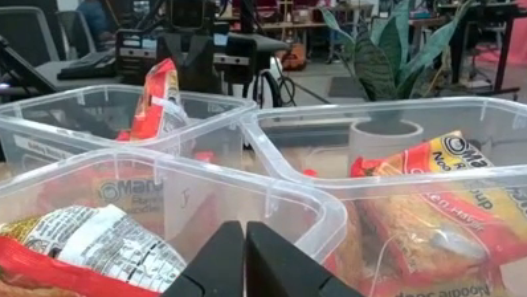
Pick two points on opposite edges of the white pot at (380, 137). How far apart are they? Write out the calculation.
Physical size ≈ 7.3 cm
Edge pixels: (349, 145), (419, 125)
Size in pixels = √((419 - 349)² + (145 - 125)²) = 73 px
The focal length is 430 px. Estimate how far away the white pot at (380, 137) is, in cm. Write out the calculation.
Depth = focal length · physical size / size in pixels = 430 · 7.3 / 73 = 43.0 cm
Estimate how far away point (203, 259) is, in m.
0.082
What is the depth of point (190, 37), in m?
0.536
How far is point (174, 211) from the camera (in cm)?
28.9
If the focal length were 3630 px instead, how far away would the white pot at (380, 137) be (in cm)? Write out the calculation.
Depth = focal length · physical size / size in pixels = 3630 · 7.3 / 73 = 363.0 cm
